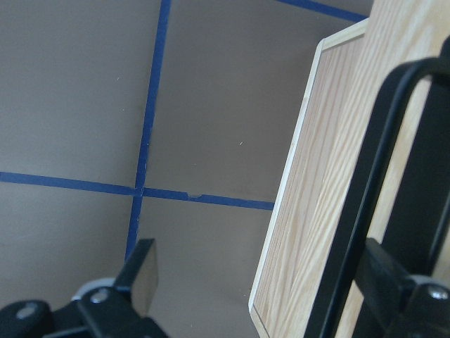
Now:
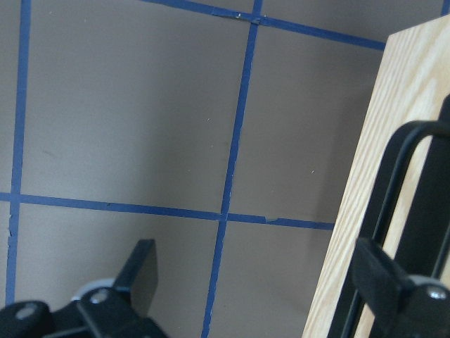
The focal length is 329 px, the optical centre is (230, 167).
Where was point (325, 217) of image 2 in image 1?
[256, 194]
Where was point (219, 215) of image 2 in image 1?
[133, 189]
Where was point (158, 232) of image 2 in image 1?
[61, 207]
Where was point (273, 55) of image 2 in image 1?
[193, 9]
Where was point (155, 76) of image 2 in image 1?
[54, 26]
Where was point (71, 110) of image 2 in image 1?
out of view
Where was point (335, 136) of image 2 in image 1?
[266, 104]
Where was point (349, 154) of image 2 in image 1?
[282, 125]
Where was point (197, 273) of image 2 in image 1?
[109, 256]
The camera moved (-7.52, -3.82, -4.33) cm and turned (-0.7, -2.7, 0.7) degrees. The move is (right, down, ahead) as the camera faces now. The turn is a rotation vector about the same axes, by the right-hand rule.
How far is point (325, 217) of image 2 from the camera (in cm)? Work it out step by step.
Same point in image 1: (256, 194)
Lens distortion: small
Corrected for the turn = (256, 194) rotated by (0.7, 2.7, -0.7) degrees = (272, 190)
Disparity in x = 272 - 325 = -53 px
Pixels from centre = 272 - 230 = 42 px
Depth = (focal length * move right - pixels from centre * move ahead) / disparity = (329 * (-7.52) - 42 * (-4.33)) / (-53) = (-2474.08 - (-181.86)) / (-53) = -2292.22 / (-53) = 43.2 cm
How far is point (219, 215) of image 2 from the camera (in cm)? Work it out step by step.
Same point in image 1: (133, 189)
Lens distortion: small
Corrected for the turn = (133, 189) rotated by (0.7, 2.7, -0.7) degrees = (150, 186)
Disparity in x = 150 - 219 = -69 px
Pixels from centre = 150 - 230 = -80 px
Depth = (focal length * move right - pixels from centre * move ahead) / disparity = (329 * (-7.52) - (-80) * (-4.33)) / (-69) = (-2474.08 - 346.4) / (-69) = -2820.48 / (-69) = 40.9 cm
